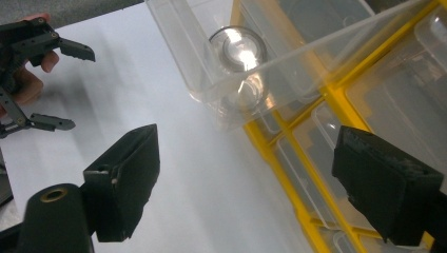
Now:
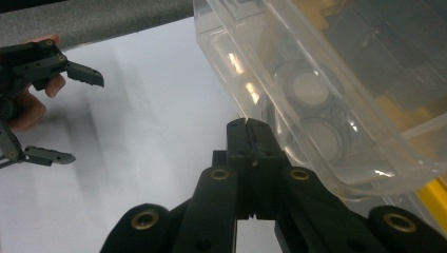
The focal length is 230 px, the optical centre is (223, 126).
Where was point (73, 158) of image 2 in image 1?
[73, 124]
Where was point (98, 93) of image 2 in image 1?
[90, 69]
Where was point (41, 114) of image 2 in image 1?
[39, 89]
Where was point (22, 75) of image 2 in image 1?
[20, 51]
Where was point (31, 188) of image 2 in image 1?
[36, 156]
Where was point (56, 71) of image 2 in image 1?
[49, 47]
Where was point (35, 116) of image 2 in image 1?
[33, 91]
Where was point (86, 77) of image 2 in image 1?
[78, 52]
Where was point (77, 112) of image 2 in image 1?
[71, 87]
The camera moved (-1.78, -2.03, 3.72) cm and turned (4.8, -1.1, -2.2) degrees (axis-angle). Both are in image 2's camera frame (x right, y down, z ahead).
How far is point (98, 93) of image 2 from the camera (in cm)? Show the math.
Match in image 1: (90, 69)
Lens distortion: small
With the camera's turn undone = (90, 69) rotated by (-4.8, 1.1, 2.2) degrees = (100, 85)
Disparity in y = 85 - 93 = -8 px, too small to triangulate
Depth ≈ 36.8 cm
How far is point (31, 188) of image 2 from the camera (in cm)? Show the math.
Match in image 1: (36, 156)
Lens distortion: small
With the camera's turn undone = (36, 156) rotated by (-4.8, 1.1, 2.2) degrees = (39, 168)
Disparity in y = 168 - 188 = -20 px
Pixels from centre = 168 - 126 = 42 px
Depth = (focal length * move down - pixels from centre * move ahead) / disparity = (230 * (-2.03) - 42 * 3.72) / (-20) = (-466.9 - 156.24) / (-20) = -623.14 / (-20) = 31.2 cm
